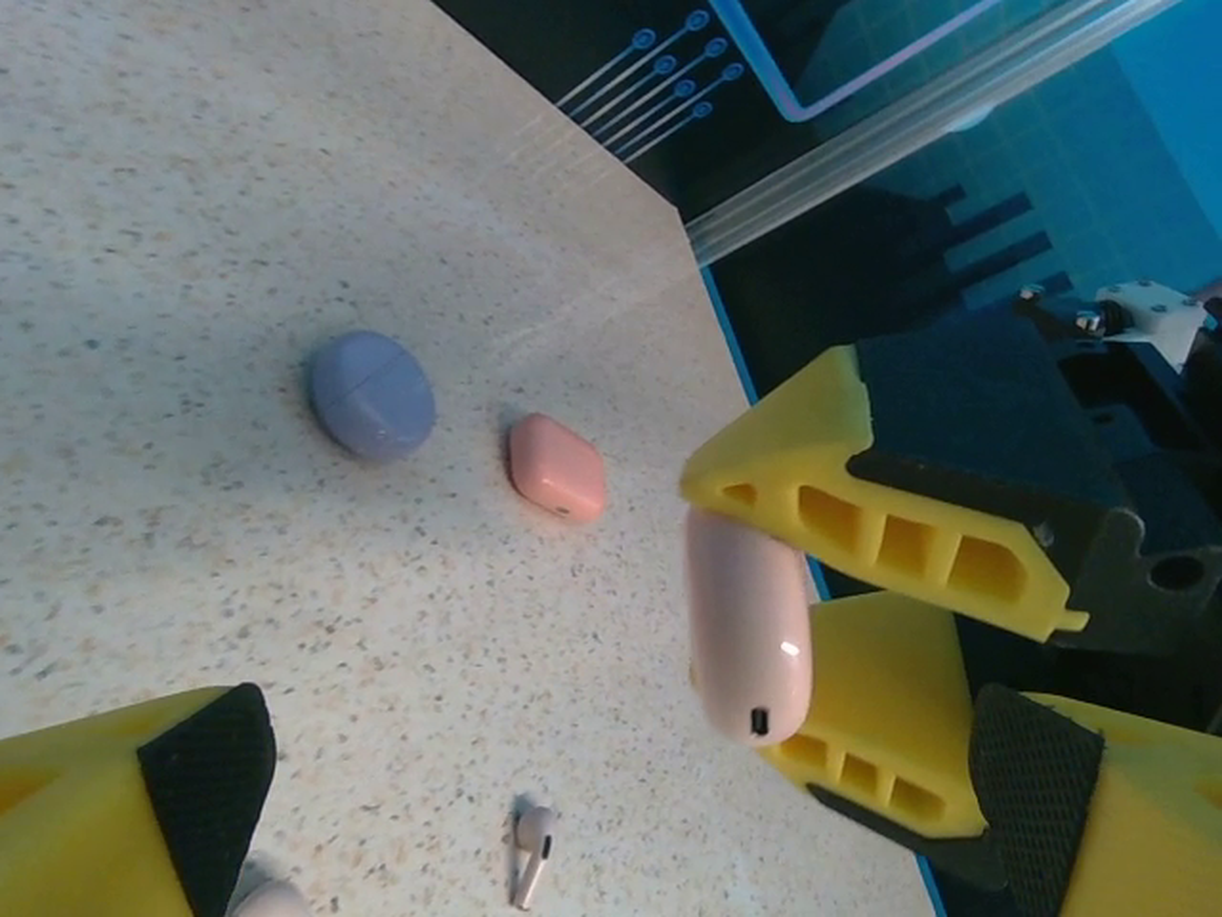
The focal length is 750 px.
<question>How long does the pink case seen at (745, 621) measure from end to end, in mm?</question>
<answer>38mm.</answer>
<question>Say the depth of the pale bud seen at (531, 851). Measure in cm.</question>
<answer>26cm.</answer>
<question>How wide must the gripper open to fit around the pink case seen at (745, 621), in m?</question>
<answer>0.02m.</answer>
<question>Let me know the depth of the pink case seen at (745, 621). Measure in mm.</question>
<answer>124mm.</answer>
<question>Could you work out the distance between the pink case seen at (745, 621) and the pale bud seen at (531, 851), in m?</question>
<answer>0.18m.</answer>
